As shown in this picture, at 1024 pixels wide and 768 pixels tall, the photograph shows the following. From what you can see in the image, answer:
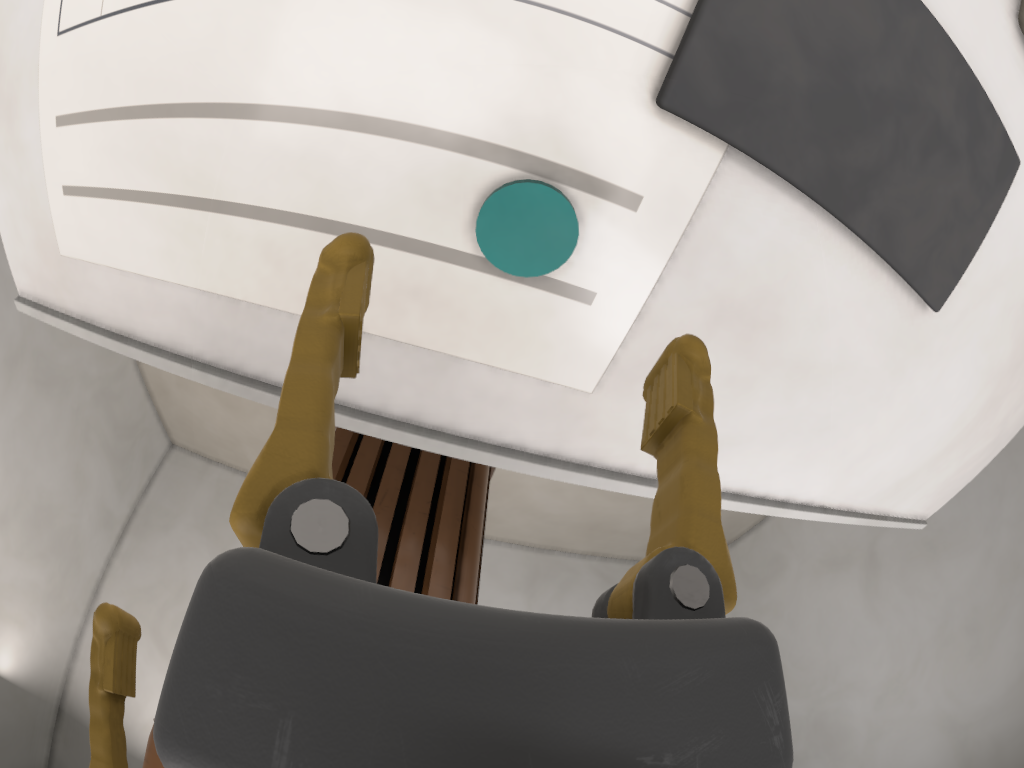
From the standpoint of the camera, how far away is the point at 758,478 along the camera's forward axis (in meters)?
0.369

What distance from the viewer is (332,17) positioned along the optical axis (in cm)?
13.2

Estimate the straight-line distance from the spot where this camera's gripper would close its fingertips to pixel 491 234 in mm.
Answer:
97

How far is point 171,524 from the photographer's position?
1.514m

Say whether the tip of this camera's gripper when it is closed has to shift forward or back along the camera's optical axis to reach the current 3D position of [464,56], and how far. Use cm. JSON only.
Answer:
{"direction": "forward", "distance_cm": 1.8}

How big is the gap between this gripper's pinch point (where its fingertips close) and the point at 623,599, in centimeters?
9.3

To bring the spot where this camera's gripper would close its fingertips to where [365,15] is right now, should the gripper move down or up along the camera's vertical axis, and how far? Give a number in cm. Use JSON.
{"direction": "up", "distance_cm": 16.0}

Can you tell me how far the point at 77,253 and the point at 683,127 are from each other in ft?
1.650

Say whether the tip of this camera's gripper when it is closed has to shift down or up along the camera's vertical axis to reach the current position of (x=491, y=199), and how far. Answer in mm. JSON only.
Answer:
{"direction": "up", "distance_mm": 73}

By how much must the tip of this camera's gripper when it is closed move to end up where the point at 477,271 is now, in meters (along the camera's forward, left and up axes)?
(0.101, 0.024, 0.044)

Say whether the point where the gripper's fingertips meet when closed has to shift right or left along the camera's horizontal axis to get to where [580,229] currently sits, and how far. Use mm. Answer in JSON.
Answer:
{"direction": "right", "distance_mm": 35}

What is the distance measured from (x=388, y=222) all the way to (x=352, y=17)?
122mm

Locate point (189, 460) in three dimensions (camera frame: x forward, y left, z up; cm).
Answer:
(179.8, 185.3, -44.0)

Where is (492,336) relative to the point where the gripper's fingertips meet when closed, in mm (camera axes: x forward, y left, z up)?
(133, 16, 8)

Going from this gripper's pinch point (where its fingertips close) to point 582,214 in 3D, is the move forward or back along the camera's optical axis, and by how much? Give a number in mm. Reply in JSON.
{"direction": "forward", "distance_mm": 74}

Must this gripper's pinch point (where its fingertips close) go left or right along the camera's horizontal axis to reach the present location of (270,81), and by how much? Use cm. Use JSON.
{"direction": "left", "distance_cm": 13.7}

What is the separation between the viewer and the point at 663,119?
0.547 feet

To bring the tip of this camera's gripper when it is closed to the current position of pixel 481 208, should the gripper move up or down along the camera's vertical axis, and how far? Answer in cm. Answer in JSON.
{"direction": "up", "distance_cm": 6.9}

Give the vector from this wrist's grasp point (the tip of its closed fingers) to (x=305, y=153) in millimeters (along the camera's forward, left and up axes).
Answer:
(51, 120, 107)
